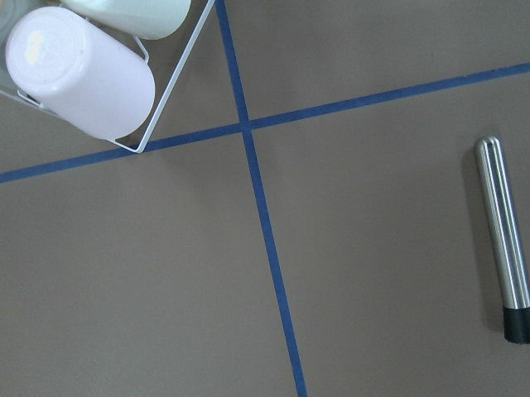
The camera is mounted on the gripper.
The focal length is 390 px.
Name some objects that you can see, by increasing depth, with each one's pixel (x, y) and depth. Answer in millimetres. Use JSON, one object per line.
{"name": "white plastic cup", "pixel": [83, 74], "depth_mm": 237}
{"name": "silver metal tube", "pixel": [511, 268], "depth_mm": 385}
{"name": "white wire rack", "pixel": [166, 75], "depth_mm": 394}

